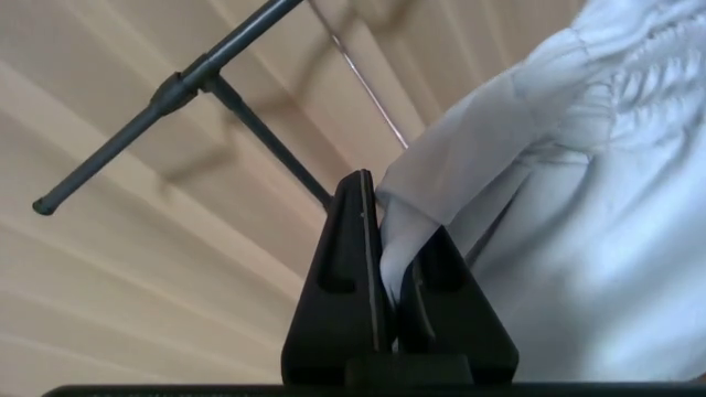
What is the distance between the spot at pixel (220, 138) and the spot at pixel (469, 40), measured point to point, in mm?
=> roughly 470 mm
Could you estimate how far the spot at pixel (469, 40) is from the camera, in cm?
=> roughly 60.6 cm
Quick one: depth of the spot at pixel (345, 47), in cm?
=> roughly 54.5 cm
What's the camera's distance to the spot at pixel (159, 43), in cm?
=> roughly 51.3 cm
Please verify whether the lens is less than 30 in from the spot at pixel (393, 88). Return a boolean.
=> true
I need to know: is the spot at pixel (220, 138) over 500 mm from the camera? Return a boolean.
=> true
